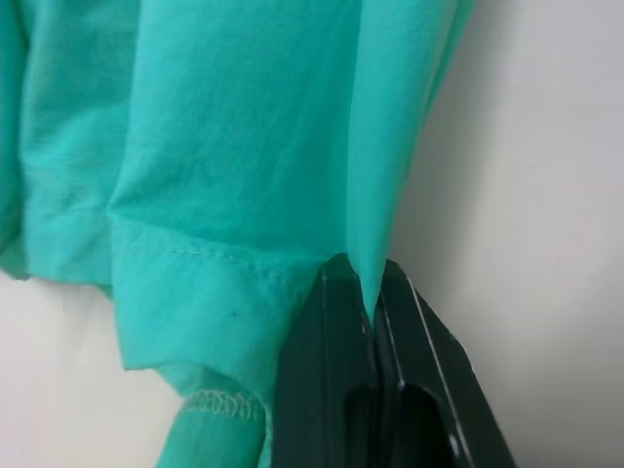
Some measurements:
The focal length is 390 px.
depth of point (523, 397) About 7.9 centimetres.
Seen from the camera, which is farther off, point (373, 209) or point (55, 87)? I think point (55, 87).
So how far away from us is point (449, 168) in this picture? The depth is 8.3 centimetres.
